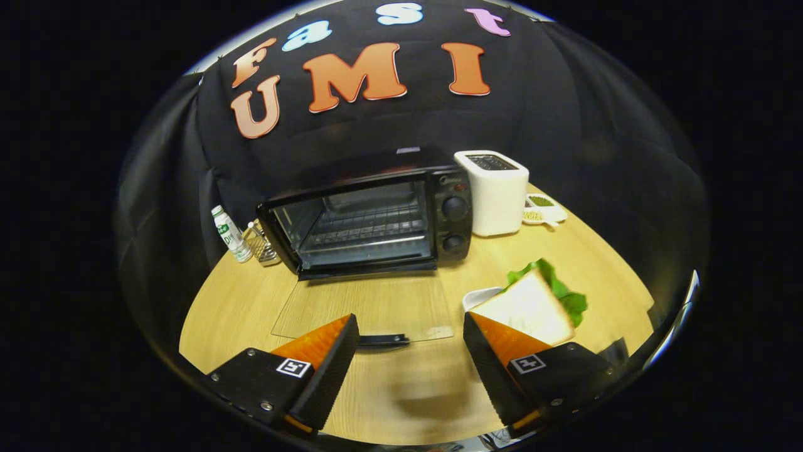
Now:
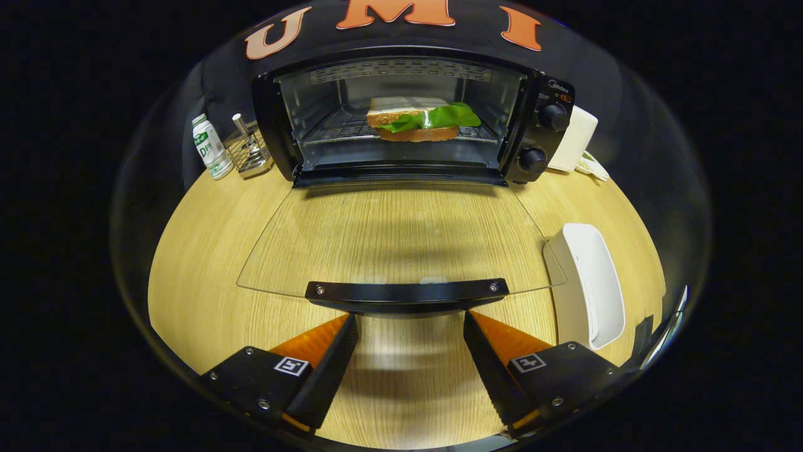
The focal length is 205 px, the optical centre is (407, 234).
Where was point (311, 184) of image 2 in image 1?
[310, 278]
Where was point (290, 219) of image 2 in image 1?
[299, 299]
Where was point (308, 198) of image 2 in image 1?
[309, 286]
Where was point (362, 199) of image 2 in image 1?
[343, 286]
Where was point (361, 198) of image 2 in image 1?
[342, 285]
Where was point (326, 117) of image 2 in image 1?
[314, 224]
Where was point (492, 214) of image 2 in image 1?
[428, 290]
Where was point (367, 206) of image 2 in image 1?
[345, 291]
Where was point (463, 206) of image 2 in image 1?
[408, 286]
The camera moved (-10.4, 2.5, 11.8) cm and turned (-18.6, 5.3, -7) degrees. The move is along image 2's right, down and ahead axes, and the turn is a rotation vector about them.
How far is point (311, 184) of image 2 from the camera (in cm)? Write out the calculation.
Match in image 1: (310, 278)
Lens distortion: too large to triangulate
Depth ≈ 21.4 cm
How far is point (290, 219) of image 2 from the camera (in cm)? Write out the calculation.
Match in image 1: (299, 299)
Lens distortion: too large to triangulate
Depth ≈ 21.8 cm
